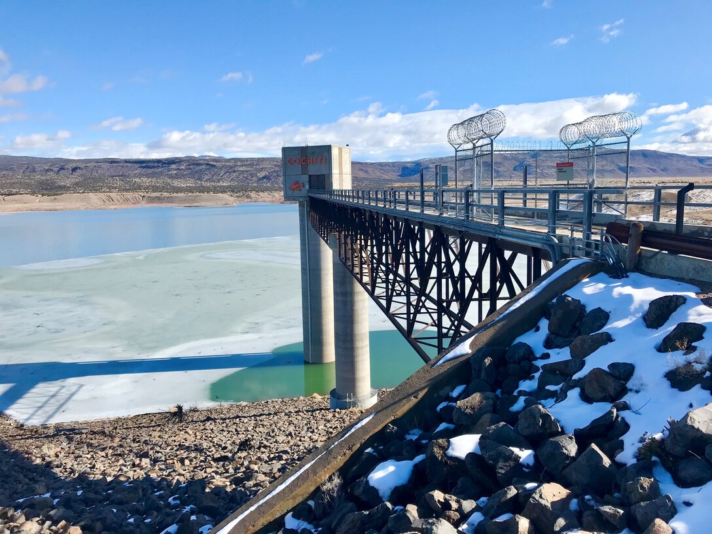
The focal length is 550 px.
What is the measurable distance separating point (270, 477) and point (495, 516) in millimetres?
8969

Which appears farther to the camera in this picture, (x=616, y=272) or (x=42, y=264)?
(x=42, y=264)

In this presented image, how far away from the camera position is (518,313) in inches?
261

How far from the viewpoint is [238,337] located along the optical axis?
2928 cm

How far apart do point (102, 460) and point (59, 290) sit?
28656 mm

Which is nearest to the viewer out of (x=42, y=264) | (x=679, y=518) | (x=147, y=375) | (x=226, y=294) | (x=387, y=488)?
(x=679, y=518)

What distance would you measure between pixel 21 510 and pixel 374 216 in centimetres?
1146

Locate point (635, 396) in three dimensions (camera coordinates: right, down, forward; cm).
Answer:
(249, 116, 490)

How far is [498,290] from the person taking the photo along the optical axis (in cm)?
1037

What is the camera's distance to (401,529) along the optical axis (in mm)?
4516

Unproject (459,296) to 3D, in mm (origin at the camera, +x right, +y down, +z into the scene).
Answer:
(2080, 601, 11094)

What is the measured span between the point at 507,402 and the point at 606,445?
117cm

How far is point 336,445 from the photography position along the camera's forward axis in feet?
20.0

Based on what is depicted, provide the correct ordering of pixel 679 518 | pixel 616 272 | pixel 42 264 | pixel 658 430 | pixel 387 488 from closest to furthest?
pixel 679 518, pixel 658 430, pixel 387 488, pixel 616 272, pixel 42 264

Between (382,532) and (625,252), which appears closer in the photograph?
(382,532)

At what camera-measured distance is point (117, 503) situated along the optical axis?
10.6 meters

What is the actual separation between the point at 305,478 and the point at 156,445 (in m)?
12.0

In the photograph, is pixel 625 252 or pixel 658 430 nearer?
pixel 658 430

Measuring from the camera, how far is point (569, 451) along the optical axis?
455 cm

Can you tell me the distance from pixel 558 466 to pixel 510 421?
836 millimetres

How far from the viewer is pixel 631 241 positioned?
687 centimetres

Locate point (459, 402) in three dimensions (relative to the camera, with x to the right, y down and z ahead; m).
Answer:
(1.08, 1.41, 5.73)

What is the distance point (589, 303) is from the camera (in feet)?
20.6
